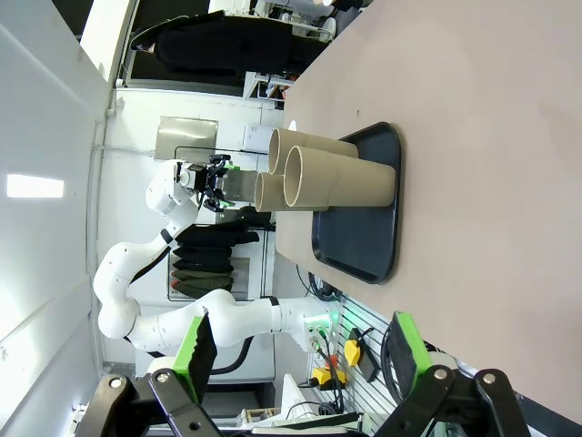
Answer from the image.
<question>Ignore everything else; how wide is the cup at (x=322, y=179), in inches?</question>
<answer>2.8</answer>
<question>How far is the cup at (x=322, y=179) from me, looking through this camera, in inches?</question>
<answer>17.1</answer>
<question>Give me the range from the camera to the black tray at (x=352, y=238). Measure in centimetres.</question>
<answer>62.0</answer>
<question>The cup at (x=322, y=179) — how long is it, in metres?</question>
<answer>0.170</answer>
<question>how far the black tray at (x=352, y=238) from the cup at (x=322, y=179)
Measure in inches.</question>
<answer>8.6</answer>
